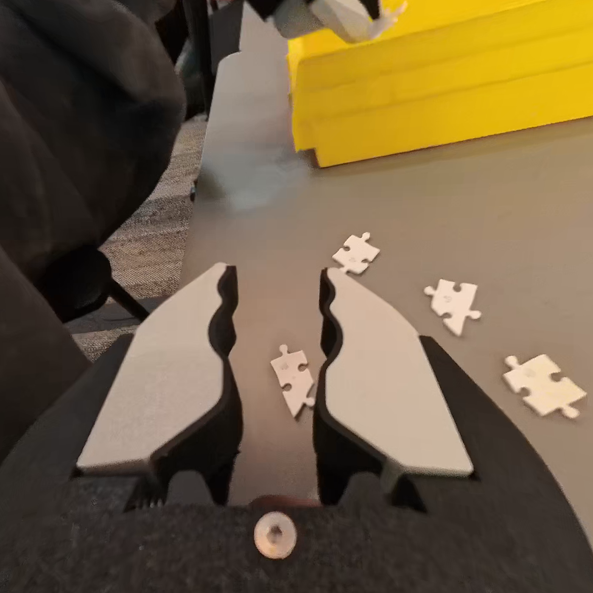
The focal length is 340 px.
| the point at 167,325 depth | 0.09 m. |
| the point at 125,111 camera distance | 0.28 m. |
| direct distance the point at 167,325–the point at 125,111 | 0.27 m. |
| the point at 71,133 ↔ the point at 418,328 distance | 0.30 m. |
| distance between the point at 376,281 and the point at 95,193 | 0.25 m. |
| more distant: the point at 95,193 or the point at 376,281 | The point at 95,193. |
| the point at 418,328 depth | 0.23 m. |
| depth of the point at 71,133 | 0.26 m. |
